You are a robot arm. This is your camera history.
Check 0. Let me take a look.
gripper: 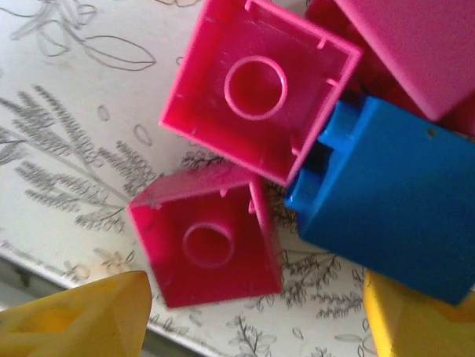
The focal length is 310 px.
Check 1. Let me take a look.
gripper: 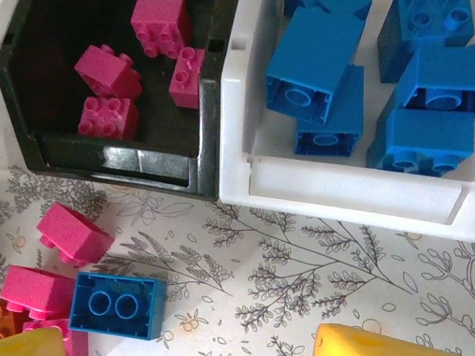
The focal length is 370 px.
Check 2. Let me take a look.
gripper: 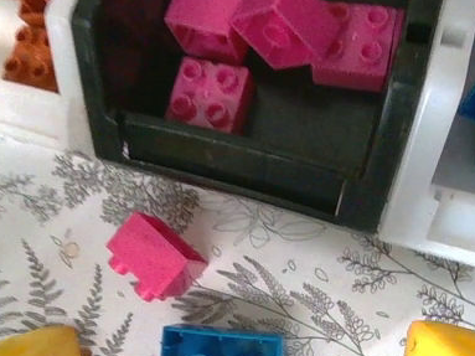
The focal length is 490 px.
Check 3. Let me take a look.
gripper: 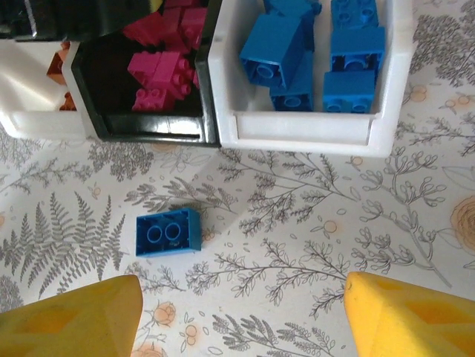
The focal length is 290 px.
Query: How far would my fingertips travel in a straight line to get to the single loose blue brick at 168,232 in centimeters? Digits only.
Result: 14.5
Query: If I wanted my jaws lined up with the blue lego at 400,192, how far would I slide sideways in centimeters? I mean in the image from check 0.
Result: 2.7 right
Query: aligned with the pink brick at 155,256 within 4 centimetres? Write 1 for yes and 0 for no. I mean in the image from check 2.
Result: 0
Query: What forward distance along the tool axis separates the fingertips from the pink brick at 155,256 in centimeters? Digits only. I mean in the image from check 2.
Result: 9.0
